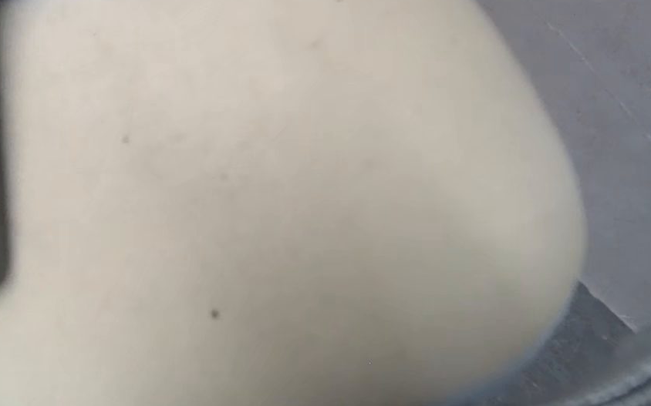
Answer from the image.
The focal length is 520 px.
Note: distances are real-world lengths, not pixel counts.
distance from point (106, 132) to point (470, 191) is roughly 5.5 cm
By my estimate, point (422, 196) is 8.2 cm from the camera.
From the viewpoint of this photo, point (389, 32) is 9.1 cm away.
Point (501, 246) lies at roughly 8.3 cm from the camera.
